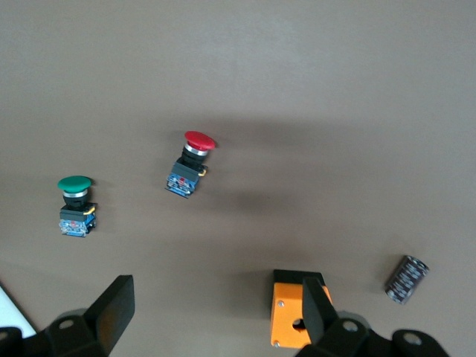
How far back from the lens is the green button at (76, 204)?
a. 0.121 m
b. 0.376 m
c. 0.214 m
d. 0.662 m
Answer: b
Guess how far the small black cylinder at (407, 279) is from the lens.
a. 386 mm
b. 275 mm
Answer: a
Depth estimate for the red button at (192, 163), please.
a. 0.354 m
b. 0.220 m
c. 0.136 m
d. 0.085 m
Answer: a
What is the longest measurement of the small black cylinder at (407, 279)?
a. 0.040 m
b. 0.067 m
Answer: b
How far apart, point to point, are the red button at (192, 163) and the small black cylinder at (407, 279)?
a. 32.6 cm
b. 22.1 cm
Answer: a
